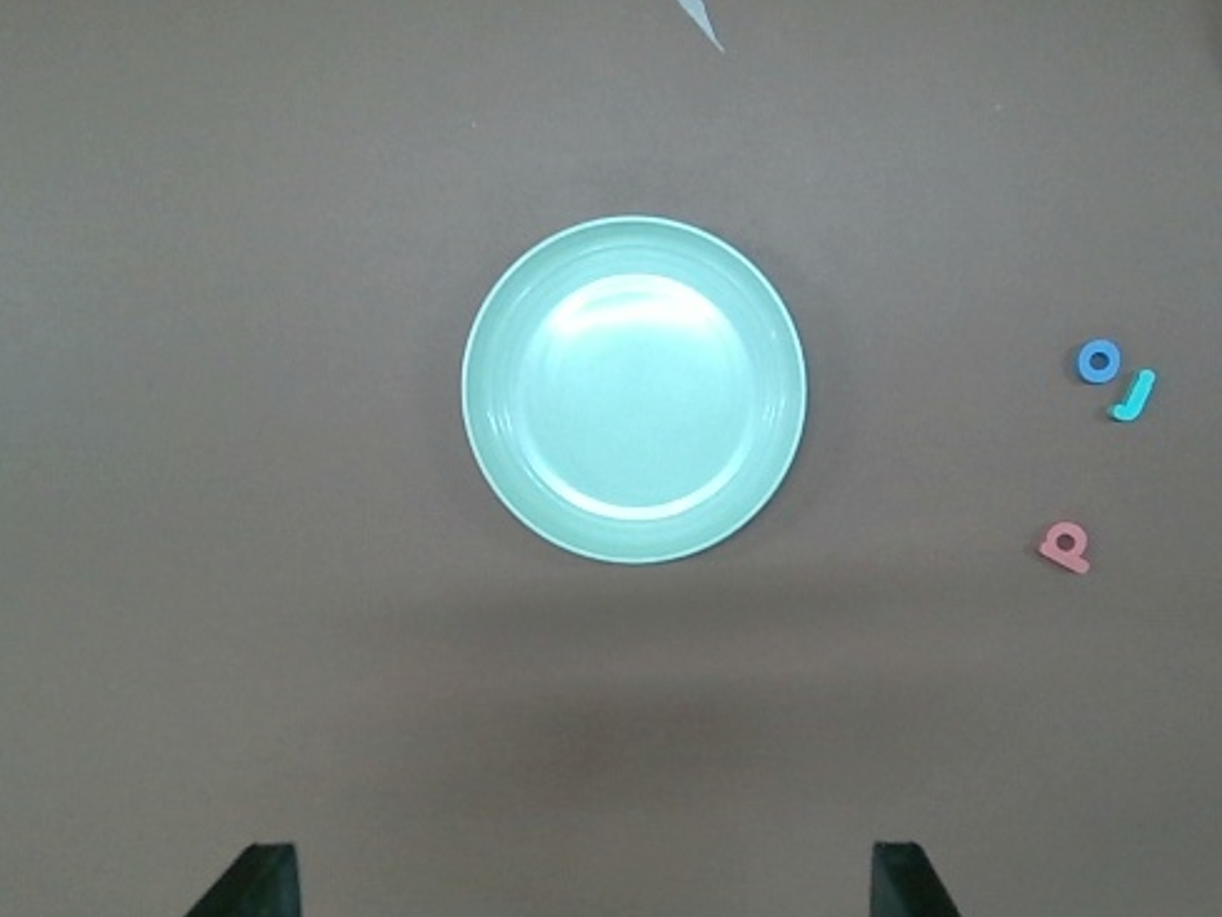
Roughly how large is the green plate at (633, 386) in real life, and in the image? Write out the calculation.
Real span ≈ 19.7 cm
Edge pixels: (633, 218), (633, 563)
Apparent span = 563 - 218 = 345 px
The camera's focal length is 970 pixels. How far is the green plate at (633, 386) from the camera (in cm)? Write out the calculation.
Distance from the camera = focal length × real span / apparent span = 970 × 19.7 / 345 = 55.4 cm
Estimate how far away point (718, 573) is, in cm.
59.1
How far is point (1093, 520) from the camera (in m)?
0.580
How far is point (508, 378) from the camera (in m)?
0.568
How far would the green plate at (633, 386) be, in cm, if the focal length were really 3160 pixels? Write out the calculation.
Distance from the camera = focal length × real span / apparent span = 3160 × 19.7 / 345 = 180.4 cm
